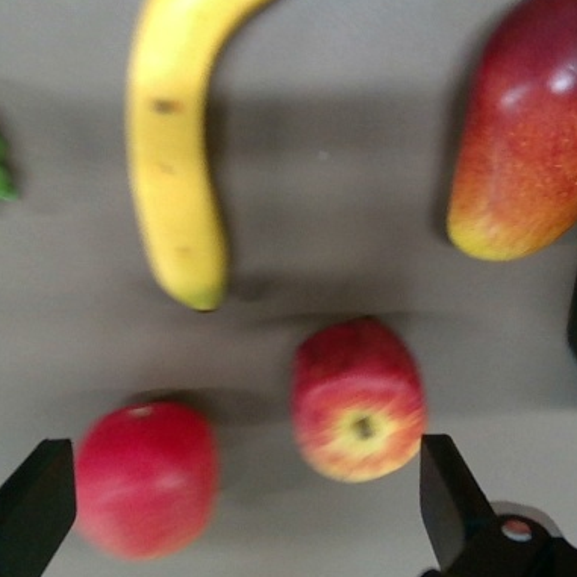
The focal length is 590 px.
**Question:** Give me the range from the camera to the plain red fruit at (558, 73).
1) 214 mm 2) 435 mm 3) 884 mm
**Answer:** 1

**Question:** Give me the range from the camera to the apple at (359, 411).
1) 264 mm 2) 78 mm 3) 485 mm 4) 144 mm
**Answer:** 1

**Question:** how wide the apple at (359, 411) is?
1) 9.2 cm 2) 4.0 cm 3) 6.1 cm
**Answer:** 3

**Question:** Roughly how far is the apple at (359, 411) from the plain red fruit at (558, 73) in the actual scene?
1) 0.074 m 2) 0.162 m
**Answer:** 2

